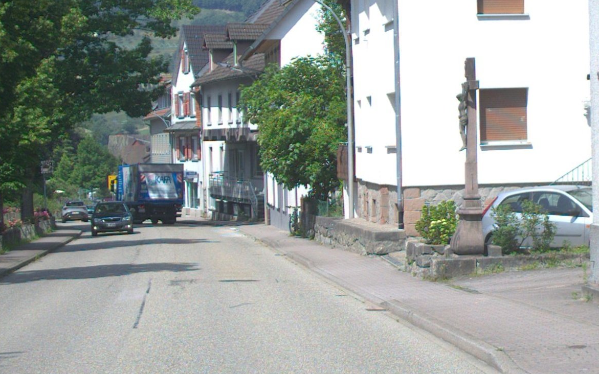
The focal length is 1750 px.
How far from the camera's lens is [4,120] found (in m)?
56.7

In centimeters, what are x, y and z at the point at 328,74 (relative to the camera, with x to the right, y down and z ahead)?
(96, -365, 5764)

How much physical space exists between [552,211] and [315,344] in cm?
1370

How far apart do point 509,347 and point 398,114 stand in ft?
88.1

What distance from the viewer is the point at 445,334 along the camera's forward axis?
20.2m

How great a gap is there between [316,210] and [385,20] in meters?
22.5

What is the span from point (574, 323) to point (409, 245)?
2133 cm

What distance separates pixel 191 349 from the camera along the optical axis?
1820cm

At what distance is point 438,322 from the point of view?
70.1 feet

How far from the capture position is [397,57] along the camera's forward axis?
43.4 m

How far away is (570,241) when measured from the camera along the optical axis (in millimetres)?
34011

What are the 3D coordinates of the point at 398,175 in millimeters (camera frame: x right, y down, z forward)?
(2446, -289, 43450)

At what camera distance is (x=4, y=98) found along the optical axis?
187ft

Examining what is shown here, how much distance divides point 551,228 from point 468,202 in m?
2.25

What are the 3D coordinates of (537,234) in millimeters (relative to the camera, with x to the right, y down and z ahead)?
(4316, 861, 31647)

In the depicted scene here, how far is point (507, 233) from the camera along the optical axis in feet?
104

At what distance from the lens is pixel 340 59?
188ft
